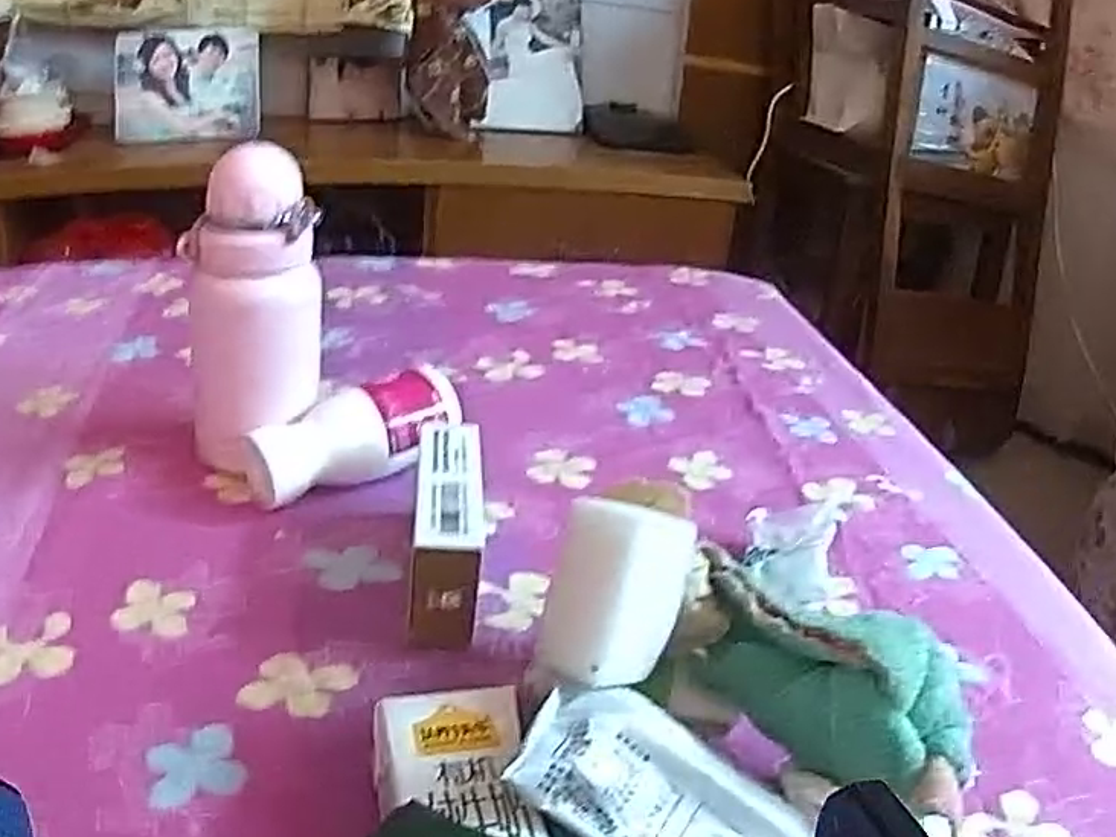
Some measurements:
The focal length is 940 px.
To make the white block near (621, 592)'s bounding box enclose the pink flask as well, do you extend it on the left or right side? Left
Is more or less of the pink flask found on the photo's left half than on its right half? More
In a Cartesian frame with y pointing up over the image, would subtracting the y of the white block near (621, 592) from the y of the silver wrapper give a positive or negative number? Negative
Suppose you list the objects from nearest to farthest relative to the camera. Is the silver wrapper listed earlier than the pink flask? Yes
